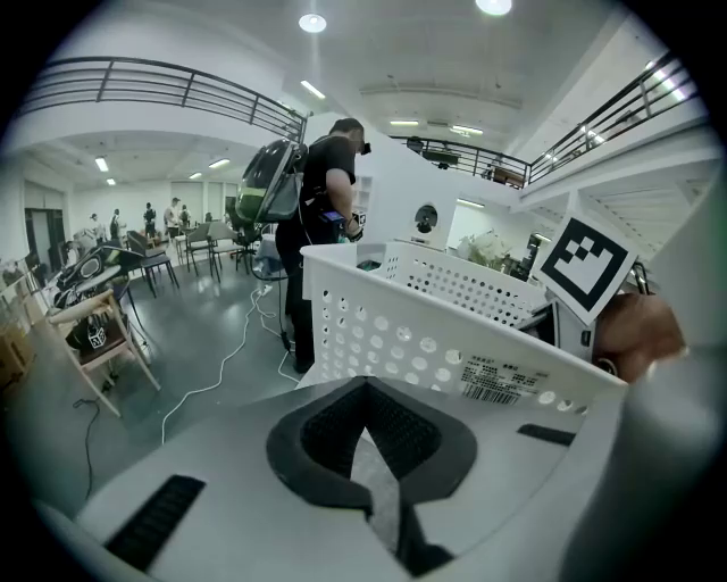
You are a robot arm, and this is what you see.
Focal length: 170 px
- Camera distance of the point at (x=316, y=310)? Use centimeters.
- Approx. 14.8 centimeters.
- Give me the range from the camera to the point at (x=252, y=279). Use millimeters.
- Approx. 2184 millimeters.
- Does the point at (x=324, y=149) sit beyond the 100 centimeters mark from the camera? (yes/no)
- No.
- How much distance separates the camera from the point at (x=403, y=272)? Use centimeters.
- Approx. 33.4 centimeters.
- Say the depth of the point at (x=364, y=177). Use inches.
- Approx. 122.0 inches.
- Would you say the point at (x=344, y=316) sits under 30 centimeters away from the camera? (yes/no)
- Yes.
